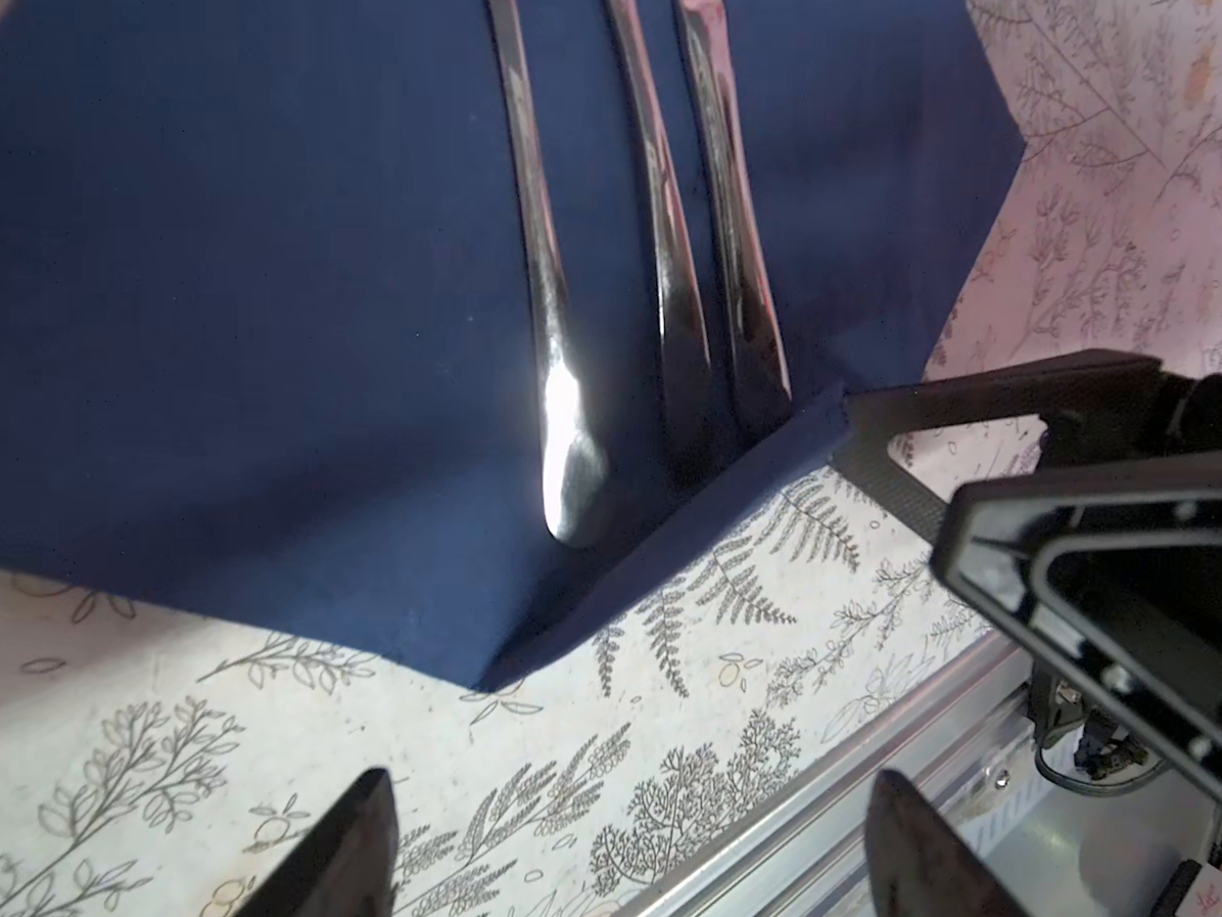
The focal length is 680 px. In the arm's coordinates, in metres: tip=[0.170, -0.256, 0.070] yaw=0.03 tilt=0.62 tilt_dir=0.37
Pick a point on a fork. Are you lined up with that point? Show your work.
Fork: pixel (639, 121)
Going straight down, the gripper lands at: (462, 606)
Offset right in the image ~ 0.042 m
Offset up in the image ~ 0.091 m
Image right, in the arm's axes = (cos(yaw), sin(yaw)) = (cos(0.03), sin(0.03)) = (1.000, 0.030)
Image up, in the arm's axes = (-sin(yaw), cos(yaw)) = (-0.030, 1.000)
Move = offset right * image right + offset up * image up = 0.042 * (1.000, 0.030) + 0.091 * (-0.030, 1.000) = (0.039, 0.092) m
Target = tip + move = (0.170, -0.256) + (0.039, 0.092) = (0.209, -0.164) m
Distance to move = sqrt(0.039**2 + 0.092**2) = 0.100 m
Lined up (within 0.02 m)? 0.100 >= 0.02, so no
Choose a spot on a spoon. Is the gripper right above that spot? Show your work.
Spoon: pixel (521, 175)
Going straight down, the gripper lands at: (462, 606)
Offset right in the image ~ 0.015 m
Offset up in the image ~ 0.081 m
Image right, in the arm's axes = (cos(yaw), sin(yaw)) = (cos(0.03), sin(0.03)) = (1.000, 0.030)
Image up, in the arm's axes = (-sin(yaw), cos(yaw)) = (-0.030, 1.000)
Move = offset right * image right + offset up * image up = 0.015 * (1.000, 0.030) + 0.081 * (-0.030, 1.000) = (0.013, 0.081) m
Target = tip + move = (0.170, -0.256) + (0.013, 0.081) = (0.183, -0.175) m
Distance to move = sqrt(0.013**2 + 0.081**2) = 0.082 m
Lined up (within 0.02 m)? 0.082 >= 0.02, so no
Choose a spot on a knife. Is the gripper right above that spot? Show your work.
Knife: pixel (702, 37)
Going straight down, the gripper lands at: (462, 606)
Offset right in the image ~ 0.056 m
Offset up in the image ~ 0.106 m
Image right, in the arm's axes = (cos(yaw), sin(yaw)) = (cos(0.03), sin(0.03)) = (1.000, 0.030)
Image up, in the arm's axes = (-sin(yaw), cos(yaw)) = (-0.030, 1.000)
Move = offset right * image right + offset up * image up = 0.056 * (1.000, 0.030) + 0.106 * (-0.030, 1.000) = (0.053, 0.108) m
Target = tip + move = (0.170, -0.256) + (0.053, 0.108) = (0.223, -0.148) m
Distance to move = sqrt(0.053**2 + 0.108**2) = 0.120 m
Lined up (within 0.02 m)? 0.120 >= 0.02, so no
